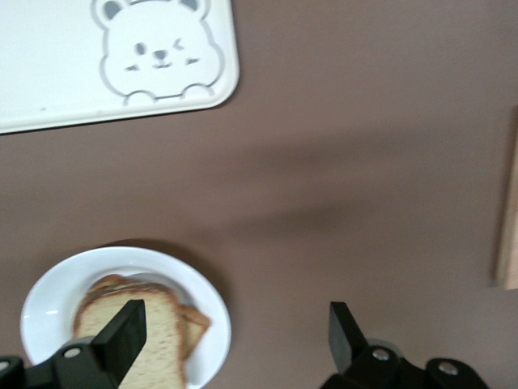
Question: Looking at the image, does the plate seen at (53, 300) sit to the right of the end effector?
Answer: no

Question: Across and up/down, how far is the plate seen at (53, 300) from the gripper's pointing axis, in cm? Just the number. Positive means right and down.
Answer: [-21.3, 7.3]

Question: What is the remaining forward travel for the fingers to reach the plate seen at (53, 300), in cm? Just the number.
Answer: 16.6

